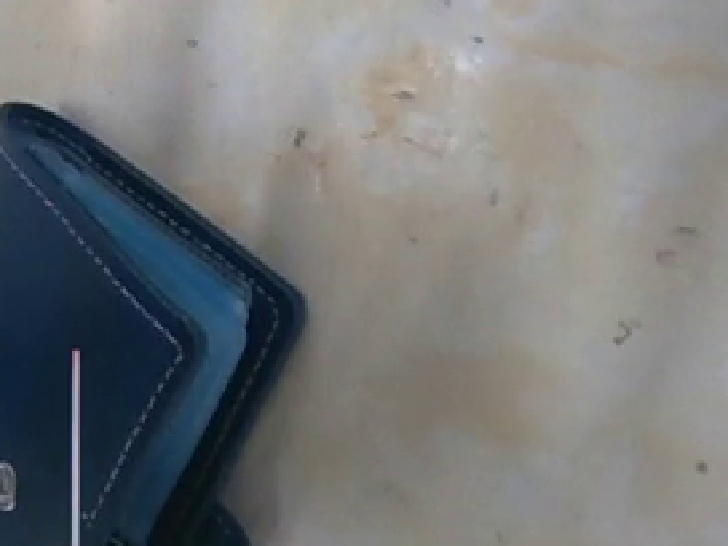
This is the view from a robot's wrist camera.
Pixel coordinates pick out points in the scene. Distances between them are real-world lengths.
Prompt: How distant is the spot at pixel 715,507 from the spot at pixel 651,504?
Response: about 0.8 cm

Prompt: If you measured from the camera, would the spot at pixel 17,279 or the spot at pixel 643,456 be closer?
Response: the spot at pixel 643,456

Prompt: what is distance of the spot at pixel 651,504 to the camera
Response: about 16.7 cm

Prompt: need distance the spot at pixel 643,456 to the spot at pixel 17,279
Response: about 10.8 cm

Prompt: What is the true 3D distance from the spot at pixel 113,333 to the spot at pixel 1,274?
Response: about 3.7 cm

